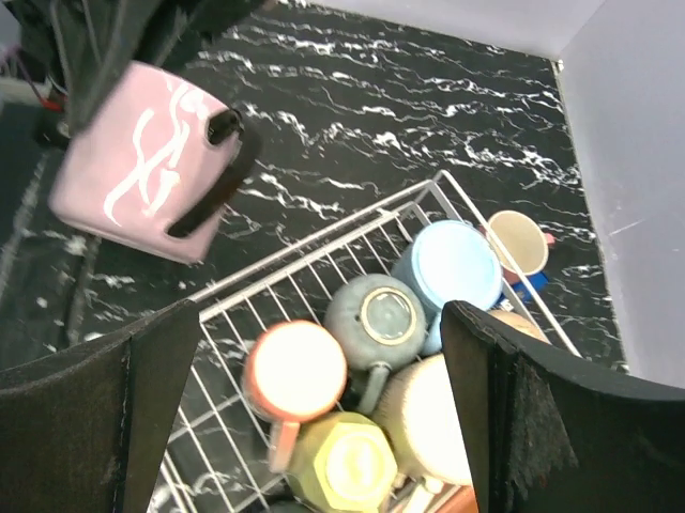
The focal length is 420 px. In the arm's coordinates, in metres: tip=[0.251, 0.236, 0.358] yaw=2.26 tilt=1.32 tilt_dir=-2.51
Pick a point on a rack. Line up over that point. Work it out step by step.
Rack: at (215, 470)
Spot straight below the gripper: (264, 388)
Offset right in the picture ≈ -0.032 m
Offset up in the picture ≈ -0.062 m
Picture right, in the arm's axes = (cos(yaw), sin(yaw)) = (cos(2.26), sin(2.26)) = (-0.636, 0.772)
Picture up, in the arm's axes = (-sin(yaw), cos(yaw)) = (-0.772, -0.636)
Move = offset right · picture right + offset up · picture up = -0.032 · (-0.636, 0.772) + (-0.062) · (-0.772, -0.636) = (0.068, 0.015) m
New position = tip + move = (0.251, 0.236) + (0.068, 0.015) = (0.319, 0.251) m
Length of the move = √(0.068² + 0.015²) = 0.070 m
Already lined up (within 0.02 m)? 0.070 ≥ 0.02, so no
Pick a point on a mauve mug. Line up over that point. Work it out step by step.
Mauve mug: at (295, 366)
Spot straight below the gripper: (264, 388)
Offset right in the picture ≈ 0.024 m
Offset up in the picture ≈ 0.018 m
Picture right, in the arm's axes = (cos(yaw), sin(yaw)) = (cos(2.26), sin(2.26)) = (-0.636, 0.772)
Picture up, in the arm's axes = (-sin(yaw), cos(yaw)) = (-0.772, -0.636)
Move = offset right · picture right + offset up · picture up = 0.024 · (-0.636, 0.772) + 0.018 · (-0.772, -0.636) = (-0.029, 0.007) m
New position = tip + move = (0.251, 0.236) + (-0.029, 0.007) = (0.222, 0.243) m
Length of the move = √((-0.029)² + 0.007²) = 0.030 m
Already lined up (within 0.02 m)? 0.030 ≥ 0.02, so no
